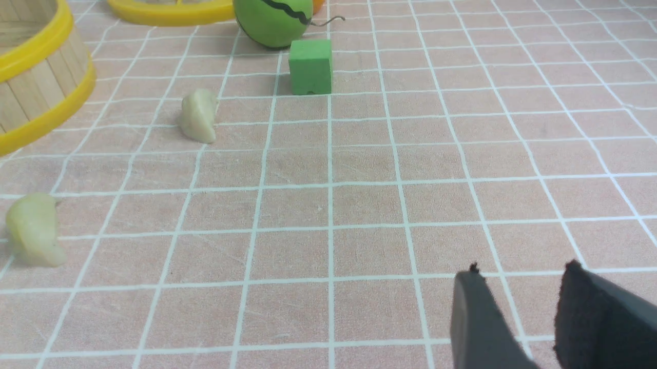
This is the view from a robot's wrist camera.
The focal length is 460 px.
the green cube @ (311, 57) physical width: 4 cm
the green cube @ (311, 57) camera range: 38 cm
